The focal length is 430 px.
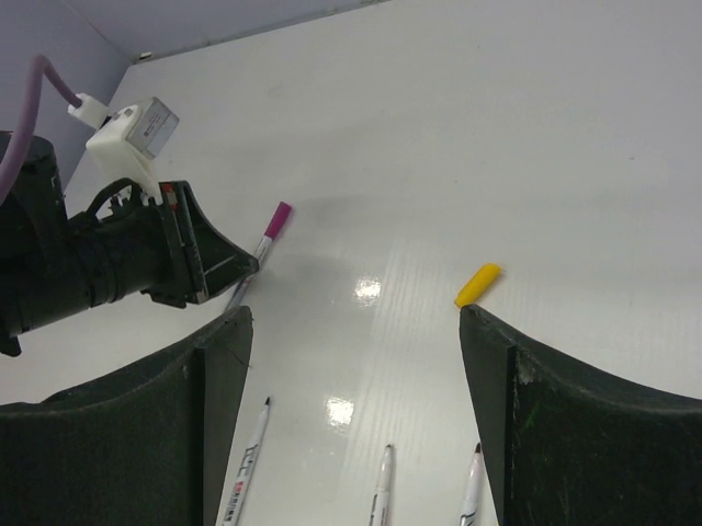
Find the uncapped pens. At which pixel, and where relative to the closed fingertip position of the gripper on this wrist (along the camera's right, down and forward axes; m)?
(247, 460), offset (-0.089, 0.141, 0.200)

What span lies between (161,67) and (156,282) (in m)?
0.54

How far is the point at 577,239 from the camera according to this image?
0.31m

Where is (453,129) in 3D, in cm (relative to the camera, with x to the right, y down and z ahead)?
(8.9, -13.0, 40.3)

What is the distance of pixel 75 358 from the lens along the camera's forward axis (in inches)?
19.90

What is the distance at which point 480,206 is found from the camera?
359 mm

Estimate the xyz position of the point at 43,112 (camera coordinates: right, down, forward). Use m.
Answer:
(-0.504, -0.251, 0.680)

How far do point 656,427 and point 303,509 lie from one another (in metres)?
0.32

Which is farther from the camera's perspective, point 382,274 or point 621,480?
point 382,274

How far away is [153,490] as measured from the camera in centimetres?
7.8

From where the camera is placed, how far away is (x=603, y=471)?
63 millimetres

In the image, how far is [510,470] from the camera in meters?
0.10

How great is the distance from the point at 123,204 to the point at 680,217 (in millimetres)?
405

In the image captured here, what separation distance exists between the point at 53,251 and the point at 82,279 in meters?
0.03

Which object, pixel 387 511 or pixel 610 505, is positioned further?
pixel 387 511

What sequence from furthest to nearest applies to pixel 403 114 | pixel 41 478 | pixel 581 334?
pixel 403 114
pixel 581 334
pixel 41 478

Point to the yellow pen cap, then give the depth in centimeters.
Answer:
(478,285), 32.4 centimeters

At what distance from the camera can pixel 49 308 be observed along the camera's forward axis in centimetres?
26.8

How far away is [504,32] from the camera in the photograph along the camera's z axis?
0.43m
